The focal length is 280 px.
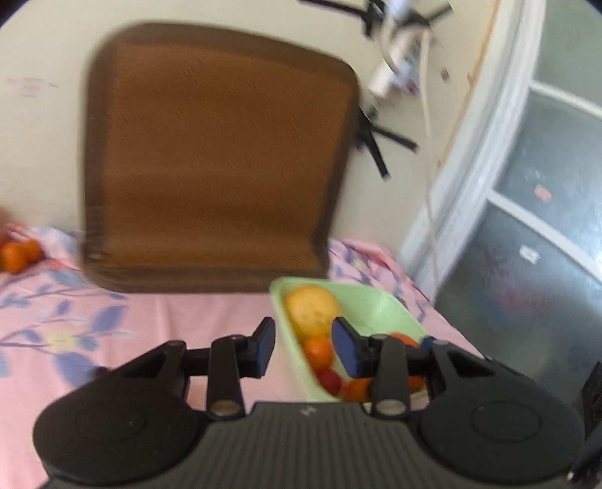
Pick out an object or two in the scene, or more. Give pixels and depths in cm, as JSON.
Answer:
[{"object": "brown woven mat", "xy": [218, 162], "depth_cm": 33.0}, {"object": "light green tray", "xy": [376, 300], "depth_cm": 35.7}, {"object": "large yellow fruit", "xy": [312, 306], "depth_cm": 27.5}, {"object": "red fruit", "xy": [329, 380], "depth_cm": 22.9}]

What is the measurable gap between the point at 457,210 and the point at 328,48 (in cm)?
41.7

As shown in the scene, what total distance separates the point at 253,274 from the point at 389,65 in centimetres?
34.3

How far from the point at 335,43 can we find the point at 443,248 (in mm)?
455

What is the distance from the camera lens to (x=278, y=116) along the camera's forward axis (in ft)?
1.082

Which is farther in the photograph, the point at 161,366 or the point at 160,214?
the point at 160,214

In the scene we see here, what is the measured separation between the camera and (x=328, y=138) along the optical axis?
378 millimetres

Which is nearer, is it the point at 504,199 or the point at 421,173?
the point at 504,199

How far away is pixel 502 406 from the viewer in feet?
0.164

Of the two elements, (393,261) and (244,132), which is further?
(393,261)

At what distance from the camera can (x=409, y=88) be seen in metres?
0.336

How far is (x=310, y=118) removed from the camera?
350 millimetres

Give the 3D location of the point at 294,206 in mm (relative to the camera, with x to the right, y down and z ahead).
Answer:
(-20, -79, 414)

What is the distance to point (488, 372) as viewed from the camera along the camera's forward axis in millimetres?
70

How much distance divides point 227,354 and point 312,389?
4.86 inches

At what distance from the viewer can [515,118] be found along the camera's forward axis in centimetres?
40.0

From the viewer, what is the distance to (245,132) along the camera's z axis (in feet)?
1.064

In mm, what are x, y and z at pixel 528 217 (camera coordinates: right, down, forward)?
(410, -78, 399)
